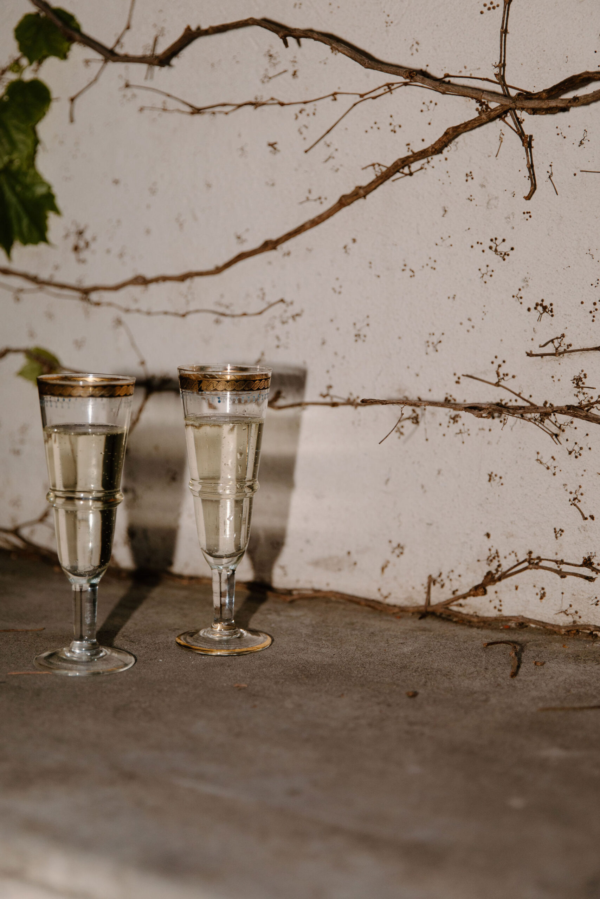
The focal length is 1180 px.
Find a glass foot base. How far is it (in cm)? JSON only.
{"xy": [84, 665], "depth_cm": 70.7}
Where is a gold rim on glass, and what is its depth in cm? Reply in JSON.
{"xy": [84, 385], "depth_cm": 69.3}
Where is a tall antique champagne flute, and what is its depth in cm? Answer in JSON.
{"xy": [85, 501], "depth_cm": 69.9}
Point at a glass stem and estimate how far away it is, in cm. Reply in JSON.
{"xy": [84, 618], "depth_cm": 71.9}
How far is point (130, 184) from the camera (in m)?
0.914
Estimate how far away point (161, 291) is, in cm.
91.1
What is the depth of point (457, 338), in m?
0.812
